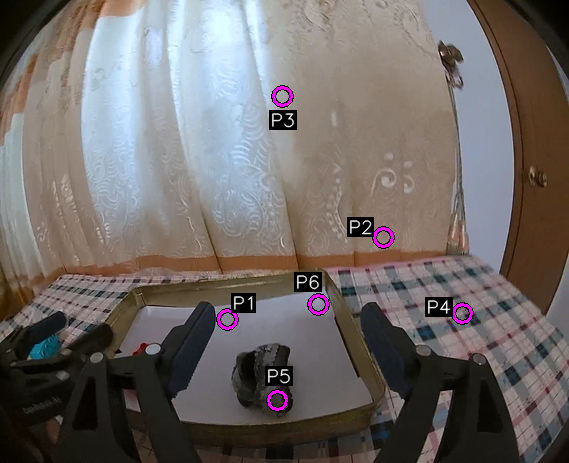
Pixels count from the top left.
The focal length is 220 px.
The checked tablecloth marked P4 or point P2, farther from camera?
Point P2 is further.

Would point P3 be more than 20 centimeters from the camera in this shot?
yes

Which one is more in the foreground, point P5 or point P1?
Point P5 is closer.

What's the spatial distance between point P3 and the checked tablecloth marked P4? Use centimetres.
41.0 centimeters

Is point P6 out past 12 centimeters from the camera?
yes

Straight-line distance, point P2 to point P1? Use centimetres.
About 28.6 centimeters.

